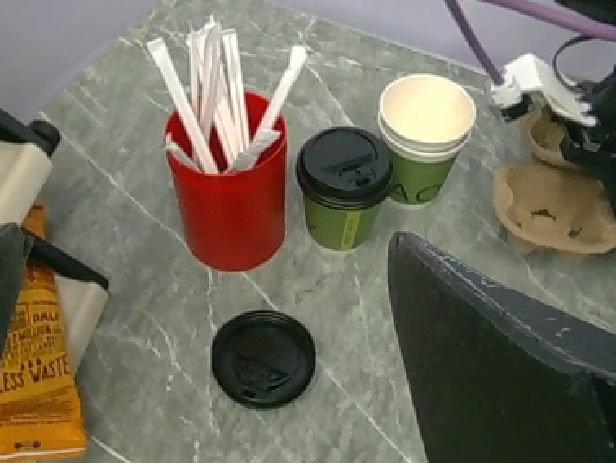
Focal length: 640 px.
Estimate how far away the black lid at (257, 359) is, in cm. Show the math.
Actual size ~ 9.1 cm
Opposite edges: (212, 359), (315, 359)
Apparent size = 315 - 212 = 103 px
Depth = focal length * actual size / apparent size = 640 * 9.1 / 103 = 56.5 cm
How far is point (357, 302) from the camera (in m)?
0.61
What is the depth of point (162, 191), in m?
0.71
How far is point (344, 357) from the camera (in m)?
0.58
